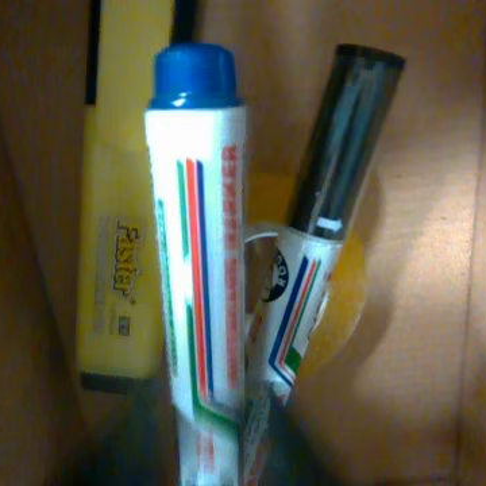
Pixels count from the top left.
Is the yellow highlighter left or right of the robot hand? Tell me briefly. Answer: left
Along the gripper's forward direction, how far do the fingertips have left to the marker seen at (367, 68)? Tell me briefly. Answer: Approx. 0.3 inches.
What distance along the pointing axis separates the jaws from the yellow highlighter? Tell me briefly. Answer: About 1.3 inches, forward only.
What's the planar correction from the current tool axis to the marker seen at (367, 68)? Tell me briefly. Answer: Go 1.0 inches right and 2.6 inches up.
